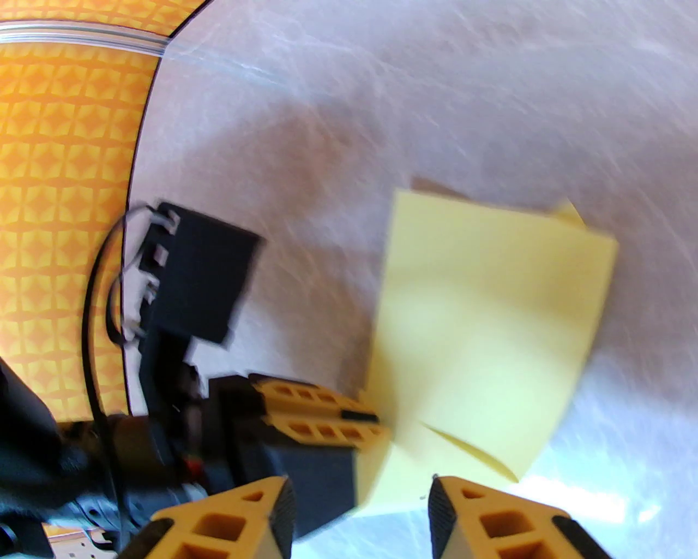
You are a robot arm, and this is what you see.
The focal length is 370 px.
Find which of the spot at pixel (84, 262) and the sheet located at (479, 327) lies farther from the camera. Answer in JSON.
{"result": "spot at pixel (84, 262)"}

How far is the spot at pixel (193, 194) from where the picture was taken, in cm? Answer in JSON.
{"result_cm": 31.5}

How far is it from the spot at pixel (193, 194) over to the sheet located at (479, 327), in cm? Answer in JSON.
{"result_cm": 28.8}

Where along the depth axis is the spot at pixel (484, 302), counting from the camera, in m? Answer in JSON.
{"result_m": 0.146}

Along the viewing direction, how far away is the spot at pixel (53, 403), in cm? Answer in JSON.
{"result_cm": 46.0}

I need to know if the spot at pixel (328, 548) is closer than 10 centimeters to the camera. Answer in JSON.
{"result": false}

